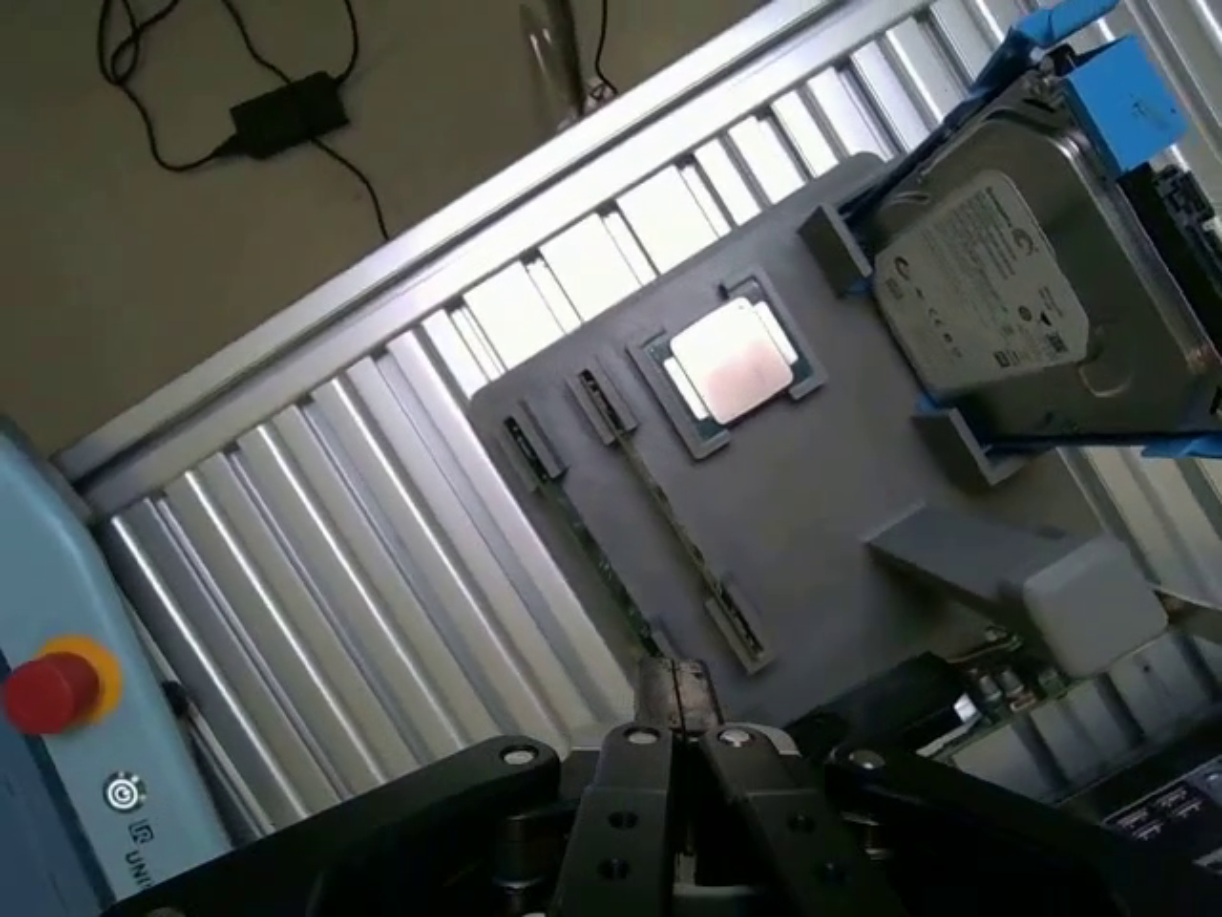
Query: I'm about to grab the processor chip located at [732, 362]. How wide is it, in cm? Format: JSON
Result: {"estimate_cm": 4.9}
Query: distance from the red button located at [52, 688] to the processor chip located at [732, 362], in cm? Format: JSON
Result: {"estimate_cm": 29.1}
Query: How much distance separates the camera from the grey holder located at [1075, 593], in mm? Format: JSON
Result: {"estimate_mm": 185}
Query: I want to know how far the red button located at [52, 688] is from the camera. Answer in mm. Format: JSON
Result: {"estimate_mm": 280}
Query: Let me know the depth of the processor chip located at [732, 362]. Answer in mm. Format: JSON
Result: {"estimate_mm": 309}
